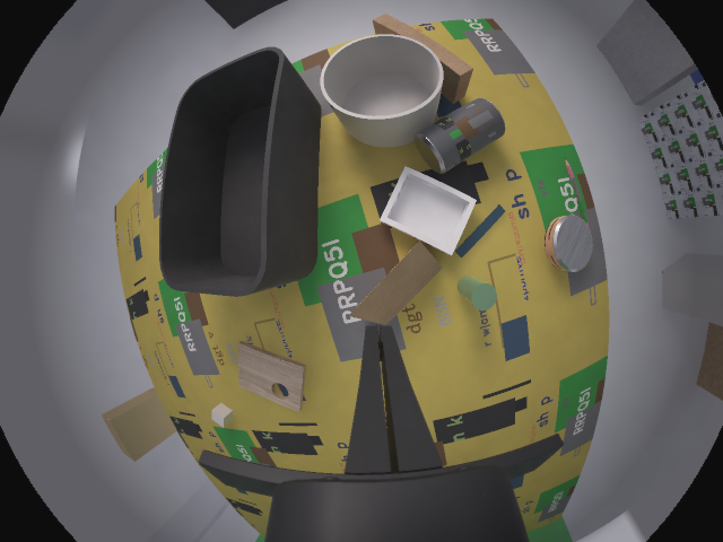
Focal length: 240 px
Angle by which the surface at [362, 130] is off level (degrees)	89
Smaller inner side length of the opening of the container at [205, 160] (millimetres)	188
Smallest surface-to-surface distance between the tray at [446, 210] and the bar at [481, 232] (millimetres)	5
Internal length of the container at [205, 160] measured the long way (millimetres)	317
